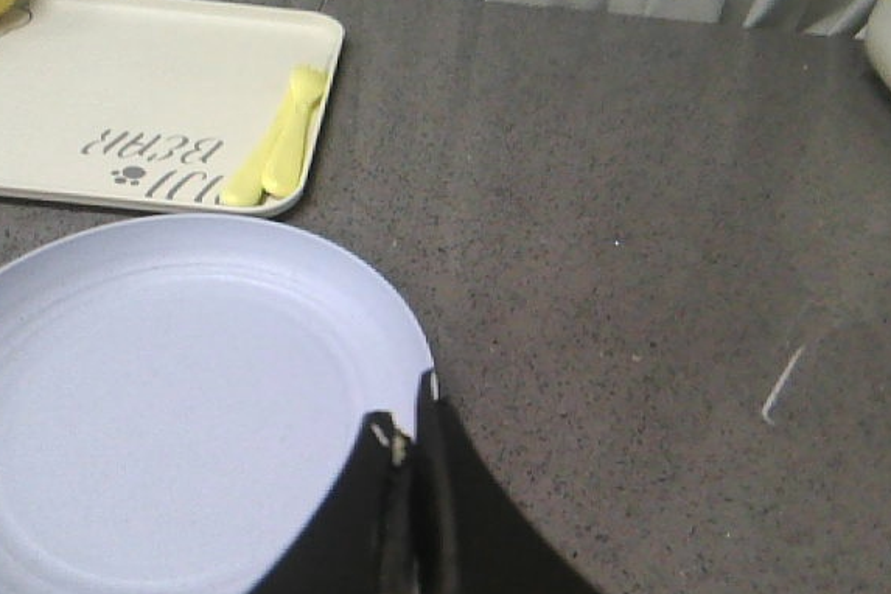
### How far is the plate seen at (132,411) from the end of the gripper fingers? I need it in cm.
26.3

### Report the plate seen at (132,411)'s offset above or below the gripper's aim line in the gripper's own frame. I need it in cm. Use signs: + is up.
-11.6

